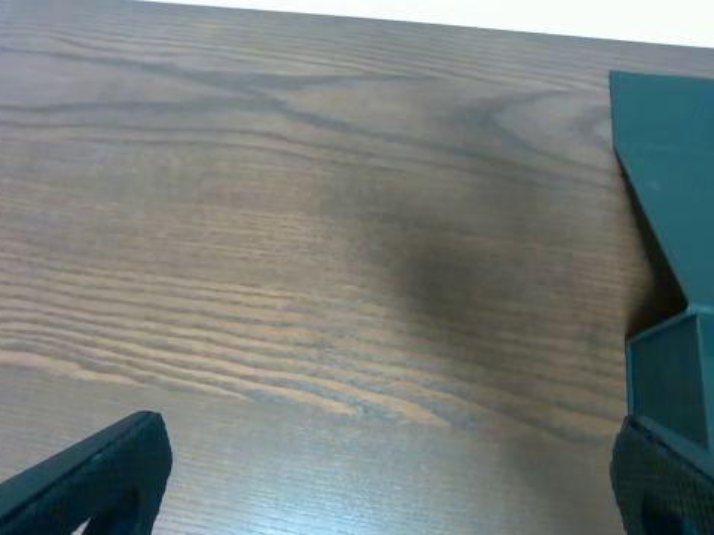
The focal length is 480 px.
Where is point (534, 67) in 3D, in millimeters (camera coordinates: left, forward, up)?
(-159, 420, 178)

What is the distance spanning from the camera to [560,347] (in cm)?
33.2

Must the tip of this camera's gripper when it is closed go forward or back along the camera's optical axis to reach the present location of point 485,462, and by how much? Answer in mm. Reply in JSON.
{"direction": "forward", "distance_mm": 214}

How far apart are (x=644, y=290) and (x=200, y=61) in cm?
42.3

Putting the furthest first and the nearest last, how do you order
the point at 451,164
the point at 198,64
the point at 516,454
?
the point at 198,64 > the point at 451,164 > the point at 516,454

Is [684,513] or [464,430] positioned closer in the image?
[684,513]

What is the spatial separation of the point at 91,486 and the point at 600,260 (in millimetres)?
357

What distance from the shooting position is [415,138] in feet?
1.318

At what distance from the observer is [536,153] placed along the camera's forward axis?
0.388 meters

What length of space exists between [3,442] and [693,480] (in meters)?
0.405

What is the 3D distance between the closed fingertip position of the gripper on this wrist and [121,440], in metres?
0.046

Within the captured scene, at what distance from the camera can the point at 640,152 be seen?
378mm

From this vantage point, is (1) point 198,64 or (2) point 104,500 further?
(1) point 198,64

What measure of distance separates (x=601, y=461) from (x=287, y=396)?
21.2cm

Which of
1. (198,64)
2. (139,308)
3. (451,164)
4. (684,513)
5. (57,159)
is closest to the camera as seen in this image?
(684,513)

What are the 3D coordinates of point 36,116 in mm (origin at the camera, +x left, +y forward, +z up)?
(281, 438, 133)

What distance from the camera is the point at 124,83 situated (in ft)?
1.460

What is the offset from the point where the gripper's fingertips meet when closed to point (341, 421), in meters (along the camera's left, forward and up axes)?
(0.015, 0.231, -0.070)

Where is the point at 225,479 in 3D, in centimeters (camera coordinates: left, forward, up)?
(8.5, 31.9, -13.8)

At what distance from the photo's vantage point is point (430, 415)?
0.323 meters

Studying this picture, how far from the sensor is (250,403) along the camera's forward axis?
335 mm

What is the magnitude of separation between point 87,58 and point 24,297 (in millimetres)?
232

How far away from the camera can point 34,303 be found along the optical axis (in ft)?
1.226

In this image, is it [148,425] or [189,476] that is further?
[189,476]

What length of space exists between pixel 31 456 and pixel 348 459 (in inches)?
8.37

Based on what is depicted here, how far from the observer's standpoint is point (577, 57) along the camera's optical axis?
421mm

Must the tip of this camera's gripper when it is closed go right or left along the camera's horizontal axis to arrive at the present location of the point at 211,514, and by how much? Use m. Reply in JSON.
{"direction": "left", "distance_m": 0.097}
